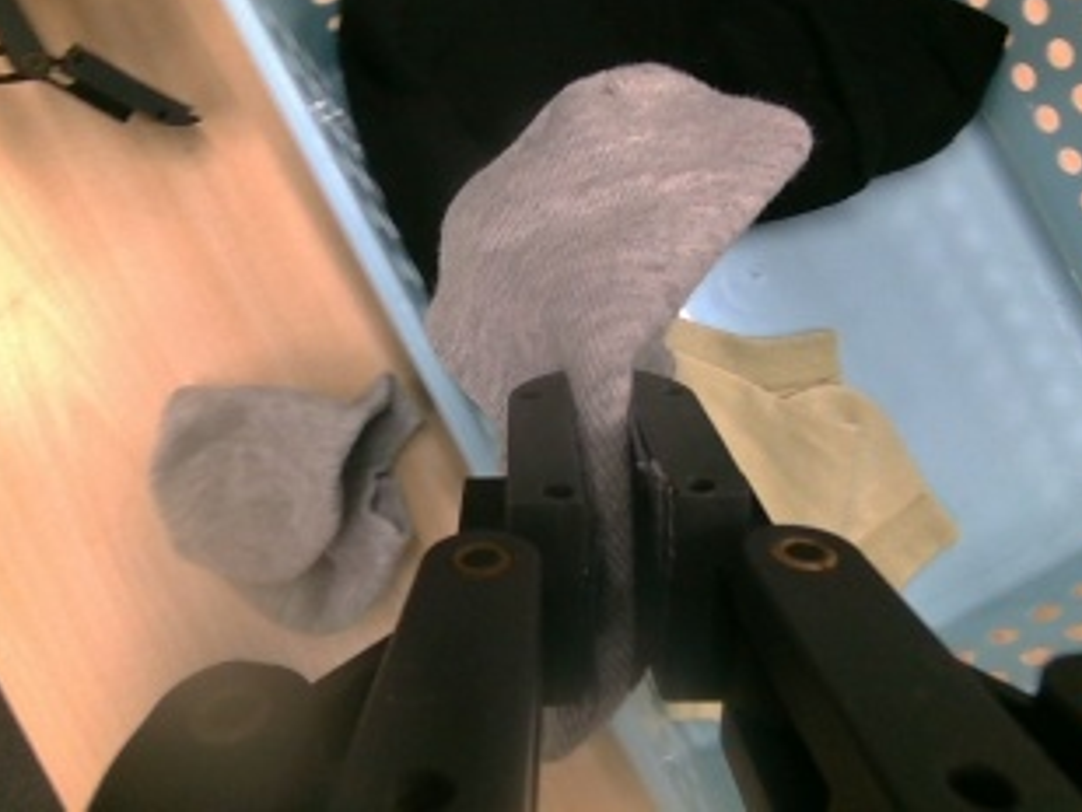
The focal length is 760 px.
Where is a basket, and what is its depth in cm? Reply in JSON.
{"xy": [1038, 278], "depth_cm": 25.8}
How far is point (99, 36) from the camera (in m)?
0.263
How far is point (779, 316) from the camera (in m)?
0.258
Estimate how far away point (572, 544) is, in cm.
7.7
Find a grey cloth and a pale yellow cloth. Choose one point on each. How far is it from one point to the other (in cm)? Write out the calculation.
Grey cloth: pixel (274, 481), depth ≈ 24.6 cm
Pale yellow cloth: pixel (814, 442), depth ≈ 25.0 cm
Gap across the image ≈ 17.6 cm
Depth gap = 25.0 − 24.6 = 0.4 cm
Total distance = √(gap across the image² + depth gap²) = √(17.6² + 0.4²) = 17.6 cm
